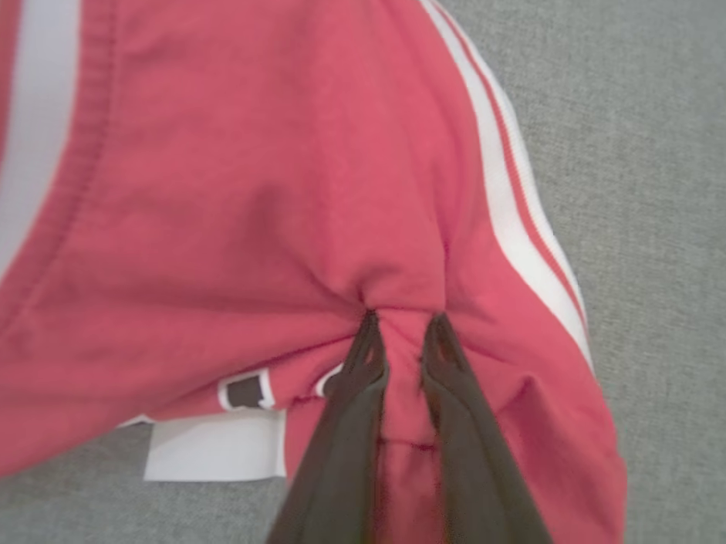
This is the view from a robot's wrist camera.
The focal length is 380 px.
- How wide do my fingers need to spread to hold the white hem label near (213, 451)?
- ~1.8 cm
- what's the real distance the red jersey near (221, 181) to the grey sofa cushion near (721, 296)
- ~15.8 cm
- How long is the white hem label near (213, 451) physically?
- ~3.4 cm
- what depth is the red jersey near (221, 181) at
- ~9.7 cm
